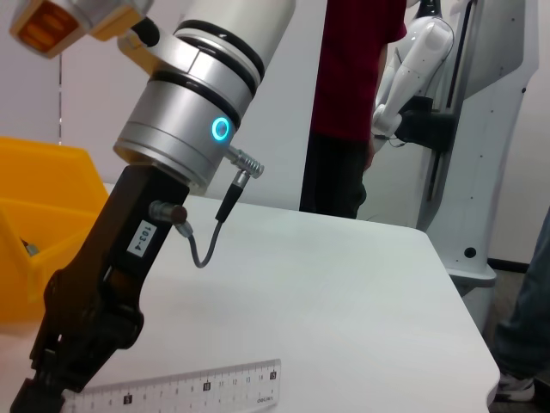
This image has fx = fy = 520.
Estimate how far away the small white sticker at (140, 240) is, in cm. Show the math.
True size ≈ 1.8 cm
Edges: (134, 253), (150, 223)
Size in the image = √((150 - 134)² + (253 - 223)²) = 34 px
Depth = focal length · true size / size in the image = 520 · 1.8 / 34 = 27.5 cm
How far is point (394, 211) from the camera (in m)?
2.635
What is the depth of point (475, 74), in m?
1.900
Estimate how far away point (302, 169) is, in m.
0.846
